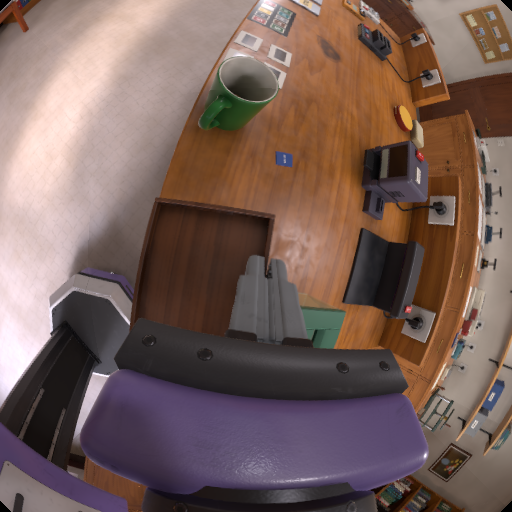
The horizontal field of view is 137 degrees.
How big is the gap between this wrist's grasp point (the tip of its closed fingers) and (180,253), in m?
0.07

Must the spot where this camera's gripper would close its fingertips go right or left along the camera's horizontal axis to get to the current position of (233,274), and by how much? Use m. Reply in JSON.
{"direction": "left", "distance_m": 0.023}

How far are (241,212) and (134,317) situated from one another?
0.12 m

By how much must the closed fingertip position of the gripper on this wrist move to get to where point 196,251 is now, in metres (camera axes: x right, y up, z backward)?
(-0.052, 0.017, -0.010)

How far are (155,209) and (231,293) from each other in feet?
0.30

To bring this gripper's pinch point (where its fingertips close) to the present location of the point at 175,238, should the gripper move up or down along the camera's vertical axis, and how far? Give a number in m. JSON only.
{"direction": "up", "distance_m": 0.027}

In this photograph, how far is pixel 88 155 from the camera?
75.1 cm

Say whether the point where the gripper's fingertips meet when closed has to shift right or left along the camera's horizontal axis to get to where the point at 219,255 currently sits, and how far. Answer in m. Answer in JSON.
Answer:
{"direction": "left", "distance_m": 0.034}

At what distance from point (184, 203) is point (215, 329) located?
0.332 feet

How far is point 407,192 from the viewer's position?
1.116 ft

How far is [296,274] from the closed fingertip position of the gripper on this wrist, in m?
0.23

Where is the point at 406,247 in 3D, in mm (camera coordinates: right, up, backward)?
(333, 19, -391)

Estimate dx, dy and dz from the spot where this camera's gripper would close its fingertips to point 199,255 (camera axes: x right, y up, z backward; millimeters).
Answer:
(-50, 14, -9)

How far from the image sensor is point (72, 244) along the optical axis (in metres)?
0.79

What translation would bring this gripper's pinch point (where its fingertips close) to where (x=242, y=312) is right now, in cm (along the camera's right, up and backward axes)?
(-1.1, -1.1, 6.3)

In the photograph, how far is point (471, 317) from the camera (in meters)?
1.00

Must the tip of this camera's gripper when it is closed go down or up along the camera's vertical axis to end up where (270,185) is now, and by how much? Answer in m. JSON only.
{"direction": "up", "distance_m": 0.126}

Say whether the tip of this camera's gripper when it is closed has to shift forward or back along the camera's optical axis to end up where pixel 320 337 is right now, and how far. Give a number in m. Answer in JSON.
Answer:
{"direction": "forward", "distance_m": 0.131}

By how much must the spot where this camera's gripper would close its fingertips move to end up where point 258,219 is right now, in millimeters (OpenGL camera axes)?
(-4, 42, -16)

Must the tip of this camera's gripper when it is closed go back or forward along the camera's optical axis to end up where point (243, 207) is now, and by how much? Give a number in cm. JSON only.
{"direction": "forward", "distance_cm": 16.4}
